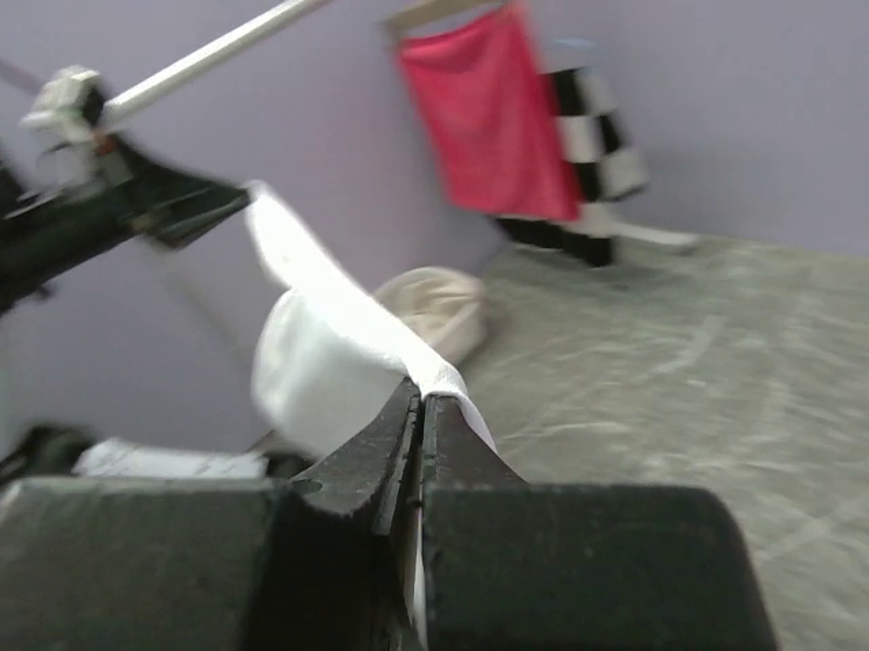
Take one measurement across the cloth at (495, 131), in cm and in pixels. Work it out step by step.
Real size ~ 27.7 cm
Edges: (457, 30), (526, 212)
Size in the image = sqrt((526 - 457)**2 + (212 - 30)**2) = 195 px
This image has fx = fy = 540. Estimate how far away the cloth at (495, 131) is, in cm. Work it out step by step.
Distance from the camera = focal length * real size / size in the image = 540 * 27.7 / 195 = 76.7 cm
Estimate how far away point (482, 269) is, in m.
1.077
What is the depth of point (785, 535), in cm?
49.6
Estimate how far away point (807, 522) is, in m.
0.497
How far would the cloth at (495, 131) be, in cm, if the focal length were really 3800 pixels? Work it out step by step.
Distance from the camera = focal length * real size / size in the image = 3800 * 27.7 / 195 = 539.8 cm
